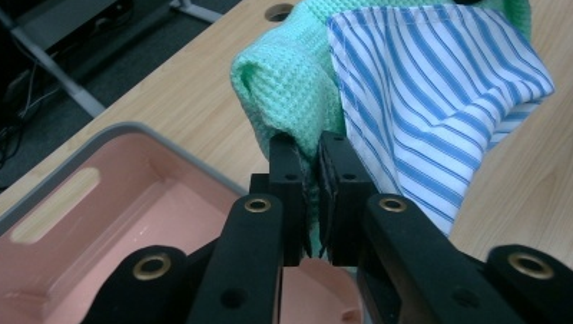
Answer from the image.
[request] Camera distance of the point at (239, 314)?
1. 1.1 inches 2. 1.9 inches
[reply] 2. 1.9 inches
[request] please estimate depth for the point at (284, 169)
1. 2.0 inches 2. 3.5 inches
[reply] 2. 3.5 inches
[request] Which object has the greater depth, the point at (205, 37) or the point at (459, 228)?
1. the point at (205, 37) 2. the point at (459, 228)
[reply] 1. the point at (205, 37)
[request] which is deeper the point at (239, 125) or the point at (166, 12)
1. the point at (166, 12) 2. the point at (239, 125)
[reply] 1. the point at (166, 12)
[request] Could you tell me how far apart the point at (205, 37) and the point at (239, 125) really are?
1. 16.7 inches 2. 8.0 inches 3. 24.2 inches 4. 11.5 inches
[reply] 2. 8.0 inches
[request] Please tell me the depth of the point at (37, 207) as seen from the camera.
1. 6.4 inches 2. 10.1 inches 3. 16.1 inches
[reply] 2. 10.1 inches
